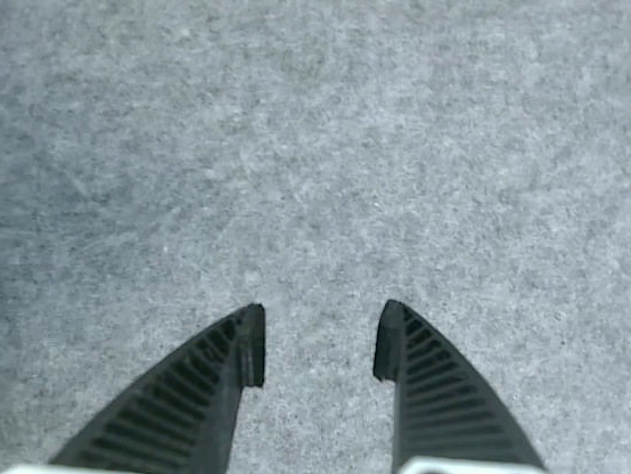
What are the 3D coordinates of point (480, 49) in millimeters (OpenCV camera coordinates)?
(67, -76, 209)

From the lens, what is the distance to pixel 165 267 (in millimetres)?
202

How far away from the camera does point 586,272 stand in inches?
8.32

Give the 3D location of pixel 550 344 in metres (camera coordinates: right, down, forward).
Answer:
(0.094, 0.043, 0.210)

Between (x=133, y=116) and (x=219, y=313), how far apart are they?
84 mm

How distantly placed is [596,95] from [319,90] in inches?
4.47

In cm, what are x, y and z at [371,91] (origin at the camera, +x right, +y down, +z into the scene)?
(2.3, -5.8, 20.7)

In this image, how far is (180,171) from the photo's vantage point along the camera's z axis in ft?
0.664

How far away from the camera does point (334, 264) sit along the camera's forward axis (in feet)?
0.675

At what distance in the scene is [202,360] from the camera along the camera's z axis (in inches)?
4.12

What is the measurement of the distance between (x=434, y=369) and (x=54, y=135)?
0.171m

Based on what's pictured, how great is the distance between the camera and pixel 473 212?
209 mm

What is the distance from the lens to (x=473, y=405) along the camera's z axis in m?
0.094

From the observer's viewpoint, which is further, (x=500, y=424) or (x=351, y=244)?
(x=351, y=244)

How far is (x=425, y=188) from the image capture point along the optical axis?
0.681 feet

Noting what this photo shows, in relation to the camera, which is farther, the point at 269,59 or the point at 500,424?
the point at 269,59

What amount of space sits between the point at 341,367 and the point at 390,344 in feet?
0.311

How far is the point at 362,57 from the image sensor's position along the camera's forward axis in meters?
0.207

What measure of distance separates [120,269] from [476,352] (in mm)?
144

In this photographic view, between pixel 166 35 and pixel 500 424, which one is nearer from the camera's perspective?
pixel 500 424

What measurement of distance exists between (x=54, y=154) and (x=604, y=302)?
0.741 ft
